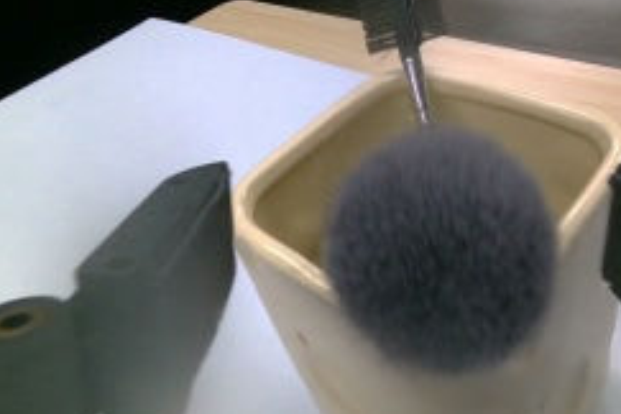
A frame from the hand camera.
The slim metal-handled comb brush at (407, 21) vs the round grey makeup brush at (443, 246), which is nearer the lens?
the round grey makeup brush

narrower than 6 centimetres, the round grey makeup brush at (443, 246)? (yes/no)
yes

